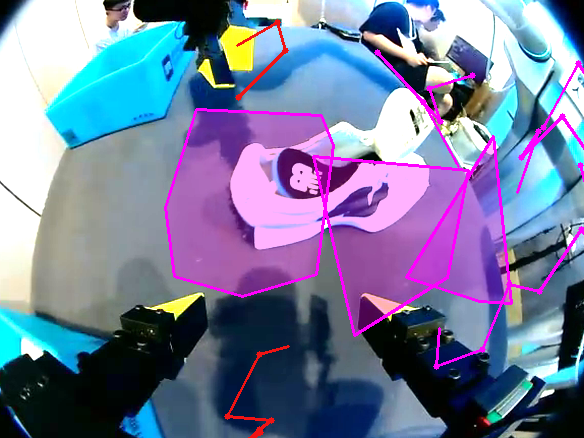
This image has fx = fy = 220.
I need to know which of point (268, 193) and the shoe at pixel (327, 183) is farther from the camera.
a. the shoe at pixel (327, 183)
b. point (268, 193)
a
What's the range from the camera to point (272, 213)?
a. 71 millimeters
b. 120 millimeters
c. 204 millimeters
c
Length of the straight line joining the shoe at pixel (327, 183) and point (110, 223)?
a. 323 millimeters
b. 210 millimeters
a
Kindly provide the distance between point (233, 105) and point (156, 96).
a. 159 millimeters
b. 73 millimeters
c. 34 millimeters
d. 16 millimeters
a
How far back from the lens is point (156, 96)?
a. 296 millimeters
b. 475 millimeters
a
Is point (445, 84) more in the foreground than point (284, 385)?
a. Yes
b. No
b
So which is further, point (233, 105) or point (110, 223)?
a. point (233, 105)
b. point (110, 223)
a
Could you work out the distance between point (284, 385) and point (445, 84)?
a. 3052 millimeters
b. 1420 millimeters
b
